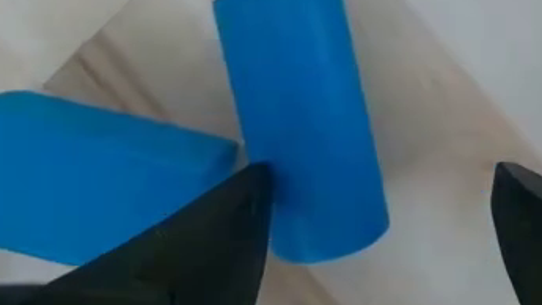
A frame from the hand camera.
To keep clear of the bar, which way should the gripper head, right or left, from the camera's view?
right

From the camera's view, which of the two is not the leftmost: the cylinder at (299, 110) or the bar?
the cylinder

